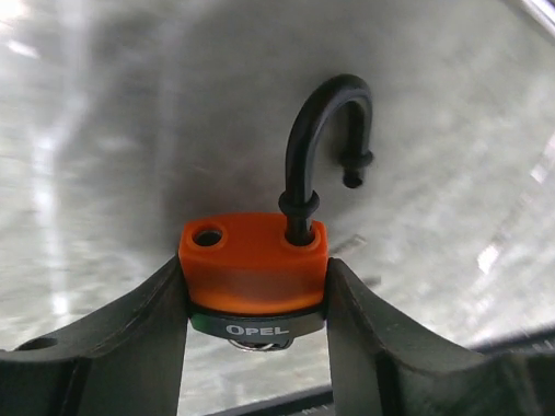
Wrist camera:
Which one is closer to the lens, point 141,222 or point 473,250, in this image?
Answer: Point 141,222
What distance is the orange padlock at 254,256 from the camera at?
Answer: 11.7 centimetres
What is the Euclidean distance between point 189,152 and the orange padlock at 254,256?
Answer: 3.3 centimetres
Work out how far point 212,324 is from point 141,222.
Answer: 3.8 centimetres
What's the 3D distance point 148,219 to point 458,91?
Answer: 9.9 centimetres
